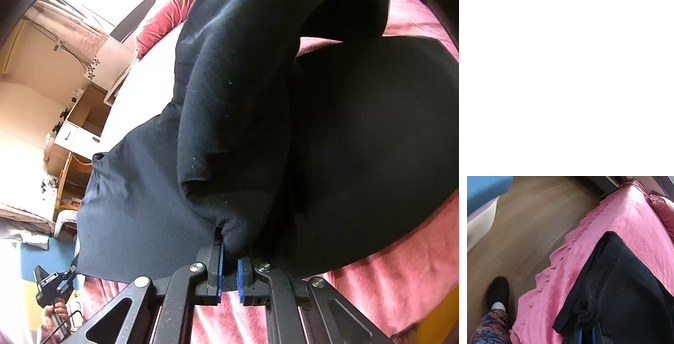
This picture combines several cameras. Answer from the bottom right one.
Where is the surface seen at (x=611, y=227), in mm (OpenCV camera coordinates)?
(101, -88, 314)

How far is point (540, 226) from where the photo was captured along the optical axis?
748mm

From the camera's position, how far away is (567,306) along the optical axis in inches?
5.31

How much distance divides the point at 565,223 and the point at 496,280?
0.589 metres

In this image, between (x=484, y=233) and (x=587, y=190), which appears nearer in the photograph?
(x=484, y=233)

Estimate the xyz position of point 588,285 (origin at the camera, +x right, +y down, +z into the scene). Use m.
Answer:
(0.021, 0.030, 0.150)

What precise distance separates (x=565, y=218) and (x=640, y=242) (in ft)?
2.163

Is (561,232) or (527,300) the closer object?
(527,300)

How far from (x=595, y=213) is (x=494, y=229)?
52.5 centimetres

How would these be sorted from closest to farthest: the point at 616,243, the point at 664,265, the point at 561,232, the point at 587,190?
1. the point at 616,243
2. the point at 664,265
3. the point at 561,232
4. the point at 587,190

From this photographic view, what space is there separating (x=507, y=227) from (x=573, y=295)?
2.095ft

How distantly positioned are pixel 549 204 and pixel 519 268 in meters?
0.539

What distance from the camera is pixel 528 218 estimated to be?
2.393 feet

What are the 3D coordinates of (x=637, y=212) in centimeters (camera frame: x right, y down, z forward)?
(27.0, -21.7, 47.2)

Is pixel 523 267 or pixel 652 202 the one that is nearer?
pixel 523 267

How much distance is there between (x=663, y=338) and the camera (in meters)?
0.184

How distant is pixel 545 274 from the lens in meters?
0.368

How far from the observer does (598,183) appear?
128.1 centimetres

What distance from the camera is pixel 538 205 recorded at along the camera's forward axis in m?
0.820

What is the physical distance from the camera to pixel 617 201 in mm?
570

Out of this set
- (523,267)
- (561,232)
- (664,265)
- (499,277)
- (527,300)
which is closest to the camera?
(527,300)

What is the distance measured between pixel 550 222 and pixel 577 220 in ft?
0.795

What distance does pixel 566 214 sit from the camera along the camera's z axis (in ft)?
3.044
